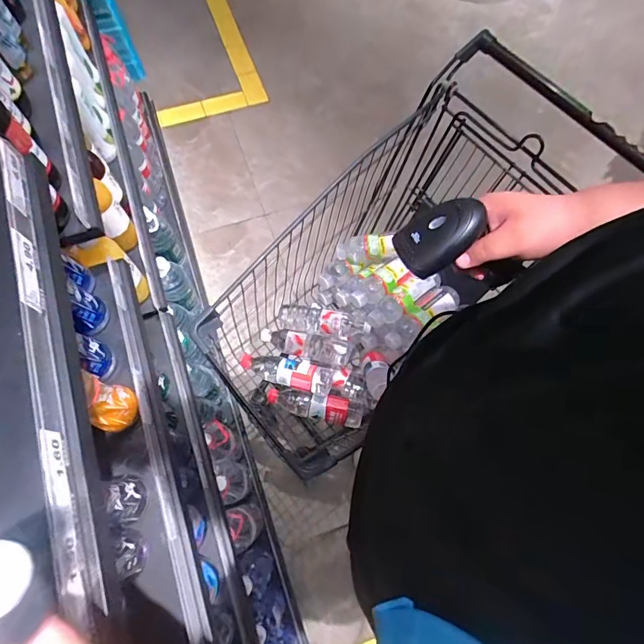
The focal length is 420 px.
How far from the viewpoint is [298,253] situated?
3.189 feet

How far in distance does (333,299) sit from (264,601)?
2.508 ft

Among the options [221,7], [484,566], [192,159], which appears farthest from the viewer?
[221,7]

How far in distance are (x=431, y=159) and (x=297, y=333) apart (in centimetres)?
51.2

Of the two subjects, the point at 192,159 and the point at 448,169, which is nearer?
the point at 448,169

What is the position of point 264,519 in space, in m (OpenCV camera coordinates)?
(-0.167, 0.569, 1.213)

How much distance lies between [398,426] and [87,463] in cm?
31.9

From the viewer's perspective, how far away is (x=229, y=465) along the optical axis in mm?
1096

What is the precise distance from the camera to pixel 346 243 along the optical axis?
1.062 metres

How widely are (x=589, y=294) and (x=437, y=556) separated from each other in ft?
0.924

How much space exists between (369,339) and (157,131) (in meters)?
1.411

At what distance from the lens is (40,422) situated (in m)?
0.378

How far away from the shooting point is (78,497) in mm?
391

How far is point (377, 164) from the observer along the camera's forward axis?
90.5cm

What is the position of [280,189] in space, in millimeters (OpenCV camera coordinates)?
(-189, -597, 1890)

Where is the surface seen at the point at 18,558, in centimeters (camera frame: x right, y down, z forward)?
(-14.2, 11.0, 19.6)

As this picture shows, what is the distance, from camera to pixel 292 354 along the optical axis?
1.050 m

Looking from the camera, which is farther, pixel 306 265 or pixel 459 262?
pixel 306 265

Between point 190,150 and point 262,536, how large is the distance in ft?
5.240

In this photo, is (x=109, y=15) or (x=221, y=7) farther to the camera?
(x=221, y=7)

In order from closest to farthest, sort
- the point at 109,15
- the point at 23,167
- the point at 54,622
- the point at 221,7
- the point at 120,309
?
the point at 54,622 → the point at 23,167 → the point at 120,309 → the point at 109,15 → the point at 221,7

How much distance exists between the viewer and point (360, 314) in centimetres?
103.9

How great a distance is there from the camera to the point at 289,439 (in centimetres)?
102.5
